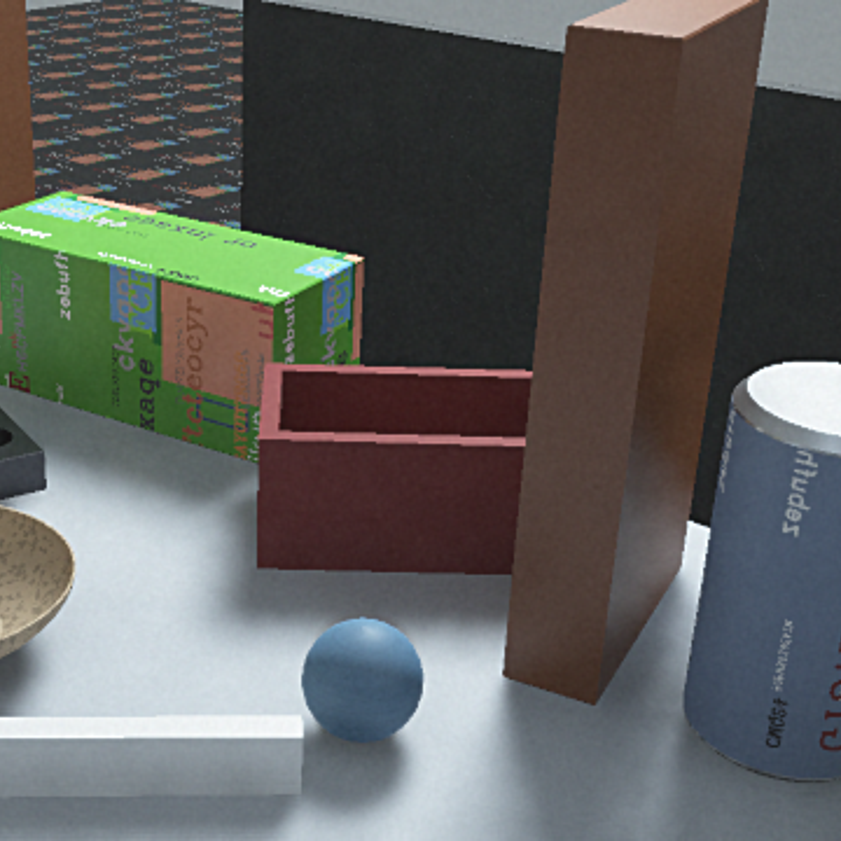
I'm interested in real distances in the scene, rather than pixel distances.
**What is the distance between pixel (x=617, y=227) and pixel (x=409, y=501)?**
about 167 millimeters

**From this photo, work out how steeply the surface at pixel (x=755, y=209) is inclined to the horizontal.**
about 90 degrees

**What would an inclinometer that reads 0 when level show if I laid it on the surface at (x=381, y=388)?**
about 90 degrees

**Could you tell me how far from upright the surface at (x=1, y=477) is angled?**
about 0 degrees

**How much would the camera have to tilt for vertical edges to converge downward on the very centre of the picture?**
about 65 degrees

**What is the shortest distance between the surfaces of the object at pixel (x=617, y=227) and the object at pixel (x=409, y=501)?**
about 4 millimeters

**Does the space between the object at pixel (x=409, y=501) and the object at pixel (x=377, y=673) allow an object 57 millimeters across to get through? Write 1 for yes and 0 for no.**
1

